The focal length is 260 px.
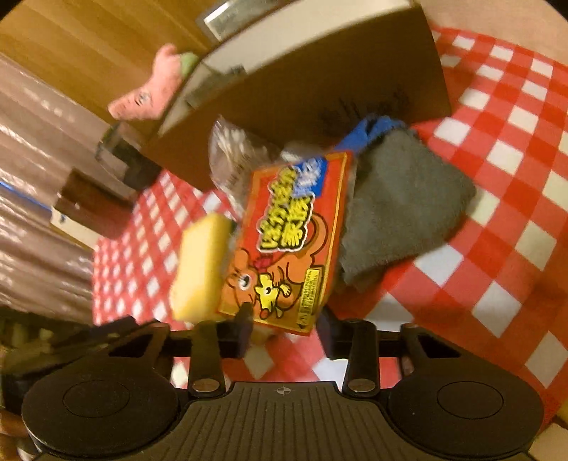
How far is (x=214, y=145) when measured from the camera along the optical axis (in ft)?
0.806

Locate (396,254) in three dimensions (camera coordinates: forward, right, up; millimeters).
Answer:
(155, 70, -6)

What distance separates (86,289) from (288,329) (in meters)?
1.981

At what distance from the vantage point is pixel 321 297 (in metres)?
0.158

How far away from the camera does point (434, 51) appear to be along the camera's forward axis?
0.134 metres

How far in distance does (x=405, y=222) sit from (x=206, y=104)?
0.655 feet

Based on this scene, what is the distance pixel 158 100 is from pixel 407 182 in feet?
1.700

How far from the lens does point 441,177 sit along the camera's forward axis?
0.473 ft

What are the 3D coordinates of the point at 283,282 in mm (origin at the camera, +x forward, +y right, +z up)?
(178, 0, -25)

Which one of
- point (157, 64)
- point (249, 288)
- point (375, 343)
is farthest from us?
point (157, 64)

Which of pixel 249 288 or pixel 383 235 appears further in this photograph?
pixel 249 288

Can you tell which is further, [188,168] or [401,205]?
[188,168]

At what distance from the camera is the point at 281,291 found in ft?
0.578

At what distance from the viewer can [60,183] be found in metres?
1.072

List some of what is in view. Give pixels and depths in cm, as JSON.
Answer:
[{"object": "orange packet", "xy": [287, 244], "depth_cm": 18.7}]

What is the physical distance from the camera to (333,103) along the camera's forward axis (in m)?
0.206

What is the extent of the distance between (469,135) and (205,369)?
247 mm

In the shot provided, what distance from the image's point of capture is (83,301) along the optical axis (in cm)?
152.1
